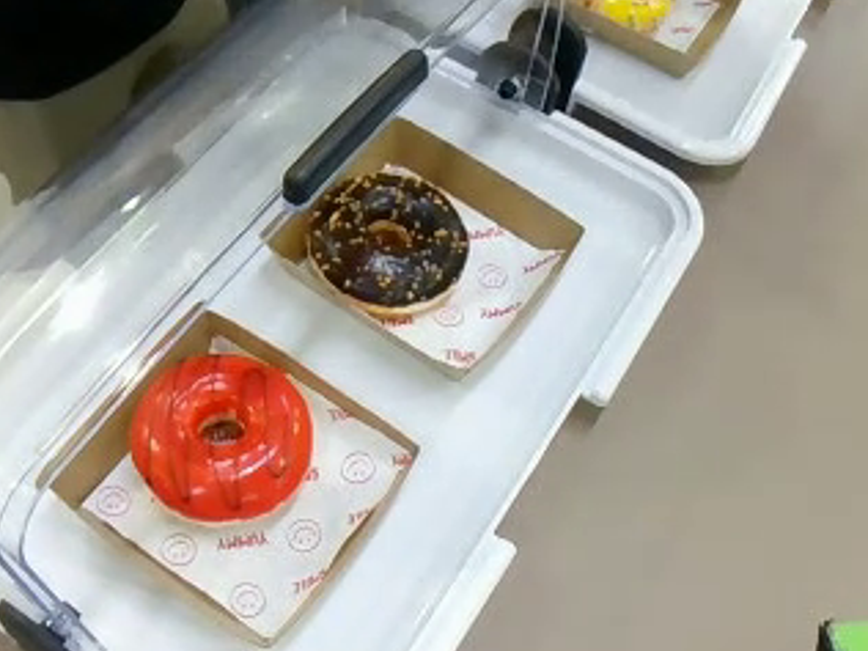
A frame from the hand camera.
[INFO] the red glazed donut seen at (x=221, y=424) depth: 20in
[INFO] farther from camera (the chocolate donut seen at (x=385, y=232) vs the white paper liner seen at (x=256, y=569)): the chocolate donut
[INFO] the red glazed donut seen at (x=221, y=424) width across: 4in
